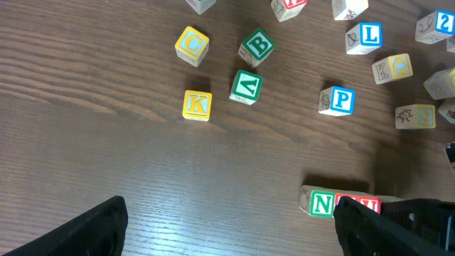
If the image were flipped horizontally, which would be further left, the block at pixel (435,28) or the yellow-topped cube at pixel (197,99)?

the block

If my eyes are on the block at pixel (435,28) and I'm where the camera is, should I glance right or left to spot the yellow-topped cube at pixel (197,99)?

left

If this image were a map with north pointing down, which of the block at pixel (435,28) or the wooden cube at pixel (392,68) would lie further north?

the wooden cube

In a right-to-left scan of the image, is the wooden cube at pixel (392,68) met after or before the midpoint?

before

